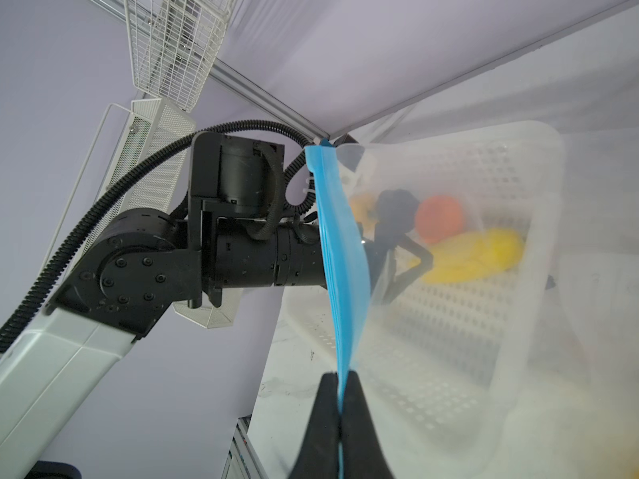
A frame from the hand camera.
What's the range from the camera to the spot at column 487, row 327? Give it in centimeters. 28.4
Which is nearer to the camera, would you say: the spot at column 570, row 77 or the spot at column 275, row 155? spot at column 275, row 155
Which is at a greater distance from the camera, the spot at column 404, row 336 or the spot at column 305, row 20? spot at column 305, row 20
